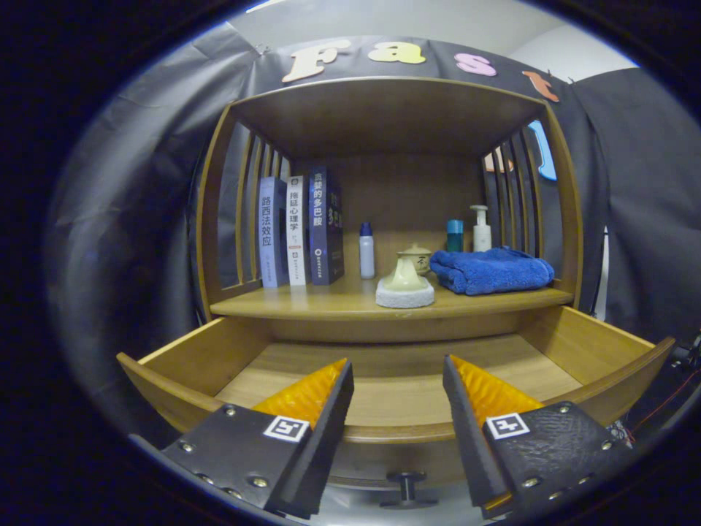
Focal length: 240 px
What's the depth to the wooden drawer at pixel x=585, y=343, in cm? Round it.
About 17 centimeters.
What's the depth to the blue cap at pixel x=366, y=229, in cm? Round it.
About 54 centimeters.
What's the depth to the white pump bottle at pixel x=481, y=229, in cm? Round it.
About 50 centimeters.
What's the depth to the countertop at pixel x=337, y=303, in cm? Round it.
About 32 centimeters.
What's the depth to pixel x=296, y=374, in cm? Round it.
About 32 centimeters.
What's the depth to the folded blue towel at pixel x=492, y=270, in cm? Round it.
About 29 centimeters.
